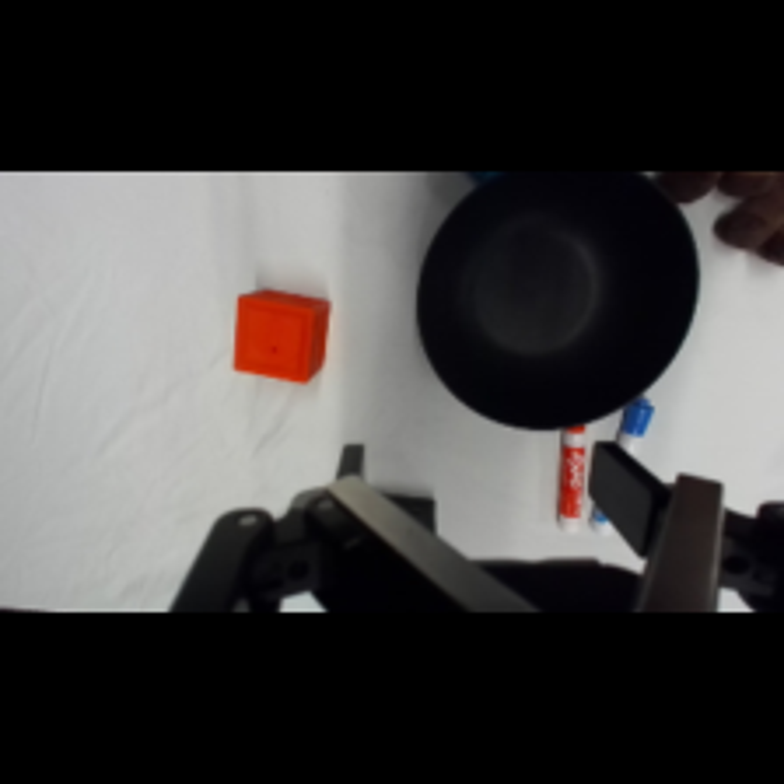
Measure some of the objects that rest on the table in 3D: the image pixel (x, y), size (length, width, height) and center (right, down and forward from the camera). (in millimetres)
1. red cube: [281, 334]; [60, 59, 49]; [-80, -45, 327] mm
2. black bowl: [551, 302]; [172, 166, 55]; [109, -64, 304] mm

